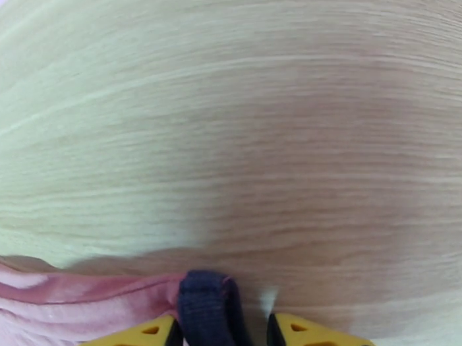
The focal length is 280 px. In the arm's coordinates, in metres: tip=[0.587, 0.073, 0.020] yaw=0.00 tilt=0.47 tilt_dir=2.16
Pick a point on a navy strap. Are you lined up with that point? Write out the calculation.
Navy strap: at (209, 306)
Spot straight below the gripper: (226, 327)
Gap right in the picture ≈ -0.004 m
Gap up in the picture ≈ 0.011 m
Picture right, in the arm's axes = (cos(yaw), sin(yaw)) = (cos(0.00), sin(0.00)) = (1.000, 0.000)
Picture up, in the arm's axes = (-sin(yaw), cos(yaw)) = (0.000, 1.000)
Move = gap right × picture right + gap up × picture up = -0.004 × (1.000, 0.000) + 0.011 × (0.000, 1.000) = (-0.004, 0.011) m
Target = tip + move = (0.587, 0.073) + (-0.004, 0.011) = (0.583, 0.084) m
Distance to move = √((-0.004)² + 0.011²) = 0.012 m
Lined up (within 0.02 m)? 0.012 < 0.02, so yes
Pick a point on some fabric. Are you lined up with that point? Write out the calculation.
Fabric: at (28, 318)
Spot straight below the gripper: (226, 327)
Gap right in the picture ≈ -0.152 m
Gap up in the picture ≈ -0.048 m (measured parallel to the ground, though from here the point appears above the landing spot)
Picture right, in the arm's axes = (cos(yaw), sin(yaw)) = (cos(0.00), sin(0.00)) = (1.000, 0.000)
Picture up, in the arm's axes = (-sin(yaw), cos(yaw)) = (0.000, 1.000)
Move = gap right × picture right + gap up × picture up = -0.152 × (1.000, 0.000) + (-0.048) × (0.000, 1.000) = (-0.152, -0.048) m
Target = tip + move = (0.587, 0.073) + (-0.152, -0.048) = (0.435, 0.025) m
Distance to move = √((-0.152)² + (-0.048)²) = 0.159 m
Lined up (within 0.02 m)? 0.159 ≥ 0.02, so no
